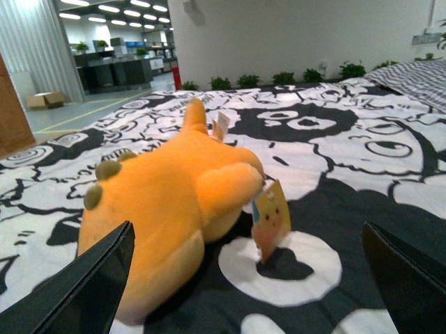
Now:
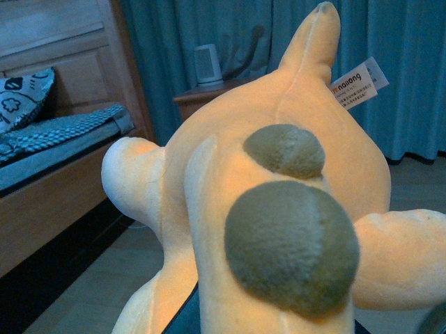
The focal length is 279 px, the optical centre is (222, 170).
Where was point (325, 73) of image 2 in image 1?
moved
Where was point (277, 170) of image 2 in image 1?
moved
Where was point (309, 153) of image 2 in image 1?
moved
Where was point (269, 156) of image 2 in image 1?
moved
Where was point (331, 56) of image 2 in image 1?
moved
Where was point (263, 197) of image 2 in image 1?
moved
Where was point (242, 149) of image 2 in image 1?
moved
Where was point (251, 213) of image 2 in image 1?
moved
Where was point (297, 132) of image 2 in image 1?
moved
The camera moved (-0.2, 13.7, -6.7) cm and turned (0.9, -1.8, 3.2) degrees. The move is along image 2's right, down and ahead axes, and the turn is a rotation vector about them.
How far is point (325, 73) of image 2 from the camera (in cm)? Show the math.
Match in image 1: it moved, so can't triangulate
Estimated depth ≈ 16.3 cm
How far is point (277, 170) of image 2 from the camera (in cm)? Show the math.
Match in image 1: it moved, so can't triangulate
Estimated depth ≈ 6.1 cm
